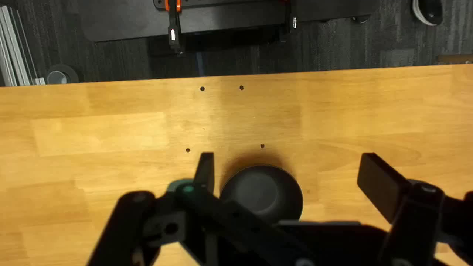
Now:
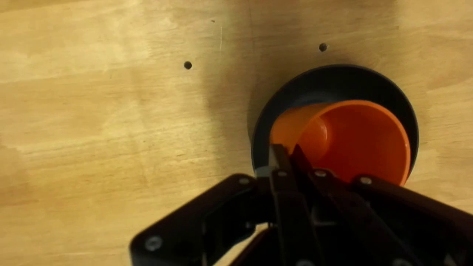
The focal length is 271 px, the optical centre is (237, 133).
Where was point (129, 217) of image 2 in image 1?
hidden
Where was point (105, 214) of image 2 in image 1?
hidden
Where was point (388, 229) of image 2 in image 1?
on the gripper
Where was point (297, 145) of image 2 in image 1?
moved
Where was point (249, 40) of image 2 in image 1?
[223, 139]
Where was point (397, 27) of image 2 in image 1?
[302, 138]
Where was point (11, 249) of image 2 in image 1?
[69, 248]
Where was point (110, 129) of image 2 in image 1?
[140, 181]
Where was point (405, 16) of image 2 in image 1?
[306, 133]
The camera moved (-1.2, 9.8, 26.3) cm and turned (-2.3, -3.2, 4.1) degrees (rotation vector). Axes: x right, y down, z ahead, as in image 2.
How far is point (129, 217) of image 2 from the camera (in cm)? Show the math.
Same point in image 1: hidden, so can't triangulate
Estimated depth ≈ 35.7 cm
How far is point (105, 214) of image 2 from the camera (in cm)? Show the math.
Same point in image 1: hidden, so can't triangulate
Estimated depth ≈ 35.6 cm
